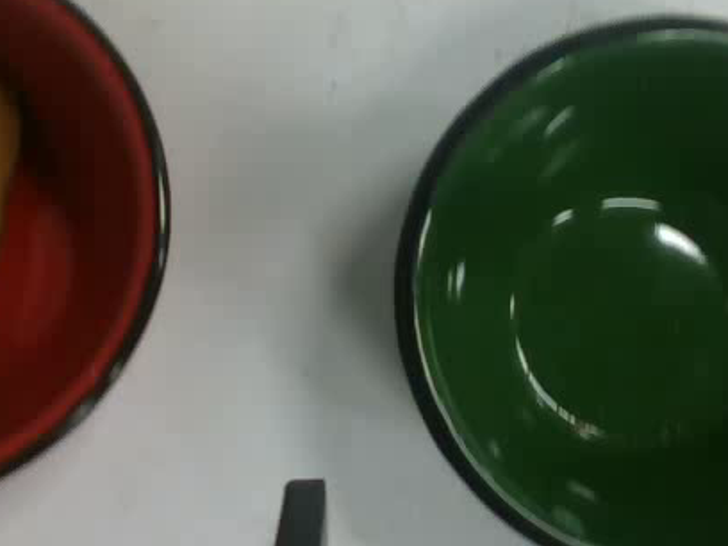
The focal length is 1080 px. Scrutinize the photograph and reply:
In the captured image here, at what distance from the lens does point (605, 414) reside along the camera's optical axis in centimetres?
31.3

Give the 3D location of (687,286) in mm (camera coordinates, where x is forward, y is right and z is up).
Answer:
(318, 95, -4)

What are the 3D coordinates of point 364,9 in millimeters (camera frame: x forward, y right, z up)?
(336, 0, 81)

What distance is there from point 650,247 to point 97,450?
174mm

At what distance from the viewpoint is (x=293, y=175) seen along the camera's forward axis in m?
0.330

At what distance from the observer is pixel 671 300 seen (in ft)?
1.041

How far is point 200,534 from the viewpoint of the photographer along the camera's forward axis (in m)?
0.316

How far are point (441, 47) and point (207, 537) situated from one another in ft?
0.538

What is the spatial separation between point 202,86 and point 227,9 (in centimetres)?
2.5

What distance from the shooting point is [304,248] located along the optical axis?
328 mm

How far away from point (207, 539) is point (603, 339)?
0.130 m

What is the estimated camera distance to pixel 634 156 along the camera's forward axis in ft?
1.000

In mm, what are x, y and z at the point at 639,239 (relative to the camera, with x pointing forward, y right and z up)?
(319, 81, 10)

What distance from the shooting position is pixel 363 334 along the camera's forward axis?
0.326 m

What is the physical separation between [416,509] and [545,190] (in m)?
0.103

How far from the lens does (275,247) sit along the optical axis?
1.076ft

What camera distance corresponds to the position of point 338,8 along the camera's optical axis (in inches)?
13.22

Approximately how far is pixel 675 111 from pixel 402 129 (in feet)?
0.269
